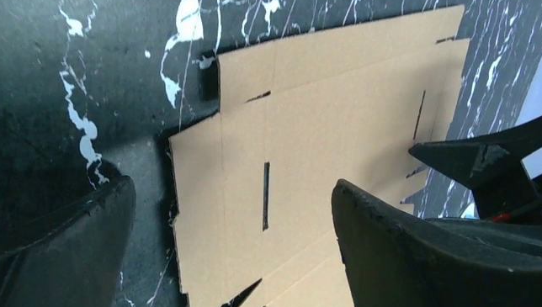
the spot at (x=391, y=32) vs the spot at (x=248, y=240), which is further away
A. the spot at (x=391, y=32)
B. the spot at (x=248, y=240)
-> A
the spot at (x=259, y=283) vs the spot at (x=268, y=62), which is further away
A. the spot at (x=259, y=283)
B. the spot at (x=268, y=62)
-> A
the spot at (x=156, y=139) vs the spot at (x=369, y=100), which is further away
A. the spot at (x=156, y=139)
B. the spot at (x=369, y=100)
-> B
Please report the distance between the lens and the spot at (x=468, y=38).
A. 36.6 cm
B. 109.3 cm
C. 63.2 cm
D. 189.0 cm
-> A
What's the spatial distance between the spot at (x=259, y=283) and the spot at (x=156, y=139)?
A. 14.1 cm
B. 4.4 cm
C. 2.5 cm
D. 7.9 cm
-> A
